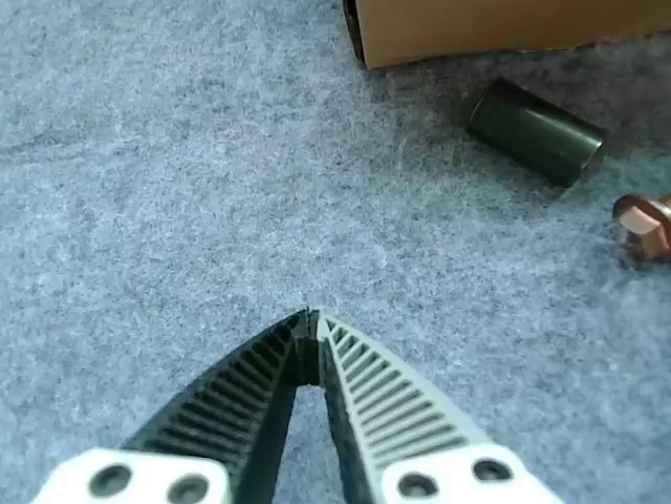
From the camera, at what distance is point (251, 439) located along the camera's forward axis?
0.09 metres

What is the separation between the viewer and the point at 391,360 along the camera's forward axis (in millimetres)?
103

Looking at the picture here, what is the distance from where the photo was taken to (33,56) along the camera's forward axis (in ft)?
0.60

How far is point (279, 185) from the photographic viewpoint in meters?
0.15

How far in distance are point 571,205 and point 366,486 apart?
99 millimetres

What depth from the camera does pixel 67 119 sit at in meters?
0.17

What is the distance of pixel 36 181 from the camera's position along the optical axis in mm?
168

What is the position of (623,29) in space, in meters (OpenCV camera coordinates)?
(0.085, -0.065, 0.139)

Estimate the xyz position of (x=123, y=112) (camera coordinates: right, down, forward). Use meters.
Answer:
(-0.075, -0.049, 0.169)

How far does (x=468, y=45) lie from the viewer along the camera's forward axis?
0.470 feet

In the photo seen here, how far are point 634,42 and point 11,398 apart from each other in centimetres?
22.2

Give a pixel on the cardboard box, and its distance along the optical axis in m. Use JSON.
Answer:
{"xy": [503, 26], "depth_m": 0.136}

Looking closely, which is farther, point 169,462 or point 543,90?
point 543,90

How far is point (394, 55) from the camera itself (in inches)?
5.73

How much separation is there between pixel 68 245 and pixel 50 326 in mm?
27

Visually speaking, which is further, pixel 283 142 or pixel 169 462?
pixel 283 142

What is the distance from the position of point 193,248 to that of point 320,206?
43 millimetres

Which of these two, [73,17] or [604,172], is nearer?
[604,172]
